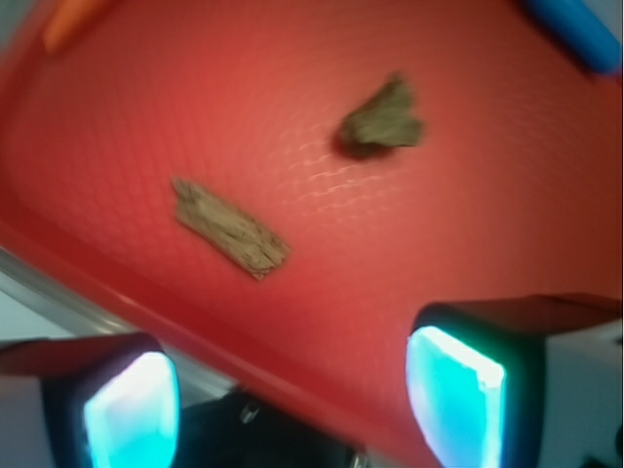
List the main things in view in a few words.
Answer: Two brown bark-like pieces, red tray, blue object, orange object, two glowing gripper fingertips
Need the closer of the point at (163, 314) and the point at (590, 281) to the camera.
Answer: The point at (163, 314).
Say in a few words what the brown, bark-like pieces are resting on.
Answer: A red textured tray
Has the wood chip at (231, 228) got more than 10 cm of space between it and the camera?
Answer: Yep.
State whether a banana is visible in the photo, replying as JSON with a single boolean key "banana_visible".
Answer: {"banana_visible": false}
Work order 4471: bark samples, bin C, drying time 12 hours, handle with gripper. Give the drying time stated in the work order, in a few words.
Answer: 12 hours
